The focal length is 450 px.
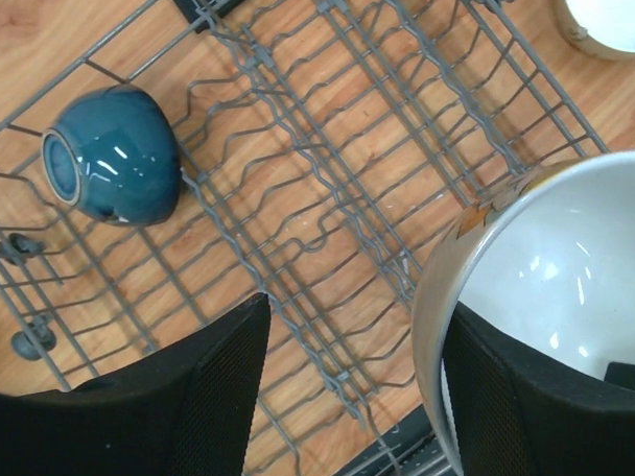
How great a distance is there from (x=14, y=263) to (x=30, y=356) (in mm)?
103

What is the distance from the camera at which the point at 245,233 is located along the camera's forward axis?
44.1 cm

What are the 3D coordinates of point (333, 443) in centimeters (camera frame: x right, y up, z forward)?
(1.6, -20.0, 43.6)

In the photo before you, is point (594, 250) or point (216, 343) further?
point (594, 250)

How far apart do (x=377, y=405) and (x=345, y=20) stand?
366 mm

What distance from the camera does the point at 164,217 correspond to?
40.4 centimetres

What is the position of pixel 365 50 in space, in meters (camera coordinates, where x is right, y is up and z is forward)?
(0.045, 0.174, 0.419)

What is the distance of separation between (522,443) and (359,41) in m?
0.41

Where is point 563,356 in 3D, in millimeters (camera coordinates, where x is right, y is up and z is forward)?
(98, -47, 171)

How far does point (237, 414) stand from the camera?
0.11 meters

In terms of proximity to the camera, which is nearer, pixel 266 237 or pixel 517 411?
pixel 517 411

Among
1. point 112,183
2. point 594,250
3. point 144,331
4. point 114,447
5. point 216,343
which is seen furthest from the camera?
point 144,331

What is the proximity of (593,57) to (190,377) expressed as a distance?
1.468ft

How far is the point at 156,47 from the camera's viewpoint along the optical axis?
45.2 centimetres

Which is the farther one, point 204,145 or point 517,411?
point 204,145

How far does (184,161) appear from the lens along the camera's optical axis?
0.45m

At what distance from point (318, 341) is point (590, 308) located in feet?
0.96

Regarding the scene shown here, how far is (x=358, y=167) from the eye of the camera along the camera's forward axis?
0.42 m

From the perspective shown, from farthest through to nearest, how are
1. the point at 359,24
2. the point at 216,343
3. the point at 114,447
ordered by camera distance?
the point at 359,24, the point at 216,343, the point at 114,447

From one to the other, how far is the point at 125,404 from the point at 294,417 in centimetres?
41.3

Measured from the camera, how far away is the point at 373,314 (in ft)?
1.40

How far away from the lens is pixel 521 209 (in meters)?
0.11

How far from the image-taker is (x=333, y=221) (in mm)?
430
